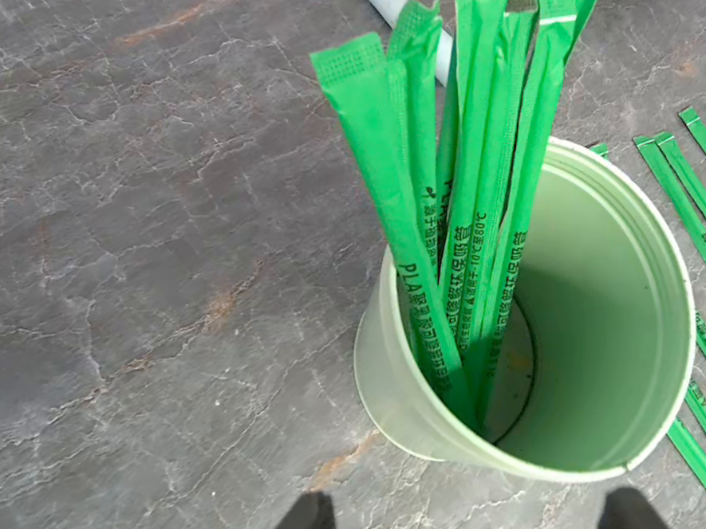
<question>Checking: how far is the spot at pixel (297, 37) from my camera right now, in cm? Digits only.</question>
<answer>36.2</answer>
<question>Checking: how far is the spot at pixel (495, 455) from my camera right now, in cm? Digits only.</question>
<answer>14.9</answer>
<question>Checking: how far is the spot at pixel (123, 274) from my camera right now, in cm? Digits only.</question>
<answer>31.7</answer>
<question>Checking: how far is the spot at pixel (420, 213) from my camera right now, in cm? Digits only.</question>
<answer>15.4</answer>
